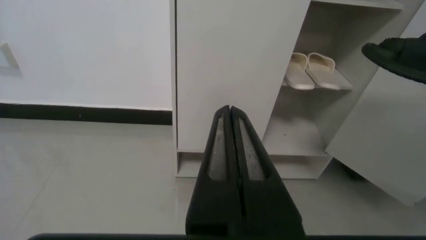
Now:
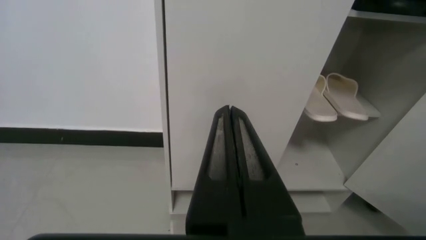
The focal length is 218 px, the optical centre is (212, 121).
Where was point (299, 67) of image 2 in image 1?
[278, 40]
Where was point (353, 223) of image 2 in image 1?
[335, 187]
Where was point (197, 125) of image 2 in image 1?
[200, 87]
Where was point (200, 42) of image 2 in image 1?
[203, 18]
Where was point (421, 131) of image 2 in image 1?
[380, 96]
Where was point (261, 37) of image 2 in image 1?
[249, 15]
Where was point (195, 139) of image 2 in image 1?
[199, 100]
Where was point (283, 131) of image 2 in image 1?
[269, 94]
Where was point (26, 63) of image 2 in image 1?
[54, 46]
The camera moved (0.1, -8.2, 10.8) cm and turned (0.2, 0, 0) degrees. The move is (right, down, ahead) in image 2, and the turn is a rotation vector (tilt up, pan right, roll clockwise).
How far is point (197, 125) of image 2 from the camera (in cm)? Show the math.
Match in image 1: (200, 87)
Lens distortion: small
Without the rotation = (200, 87) rotated by (-0.2, 0, 0) degrees = (200, 88)
Parallax in y = 88 - 125 = -37 px
Pixels from centre = 88 - 121 = -33 px
Depth = (focal length * move down - pixels from centre * move ahead) / parallax = (218 * (-8.2) - (-33) * 10.8) / (-37) = (-1787.6 - (-356.4)) / (-37) = -1431.2 / (-37) = 38.7 cm
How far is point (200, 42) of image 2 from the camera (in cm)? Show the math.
Match in image 1: (203, 18)
Lens distortion: small
Without the rotation = (203, 18) rotated by (-0.2, 0, 0) degrees = (203, 19)
Parallax in y = 19 - 42 = -23 px
Pixels from centre = 19 - 121 = -102 px
Depth = (focal length * move down - pixels from centre * move ahead) / parallax = (218 * (-8.2) - (-102) * 10.8) / (-23) = (-1787.6 - (-1101.6)) / (-23) = -686 / (-23) = 29.8 cm
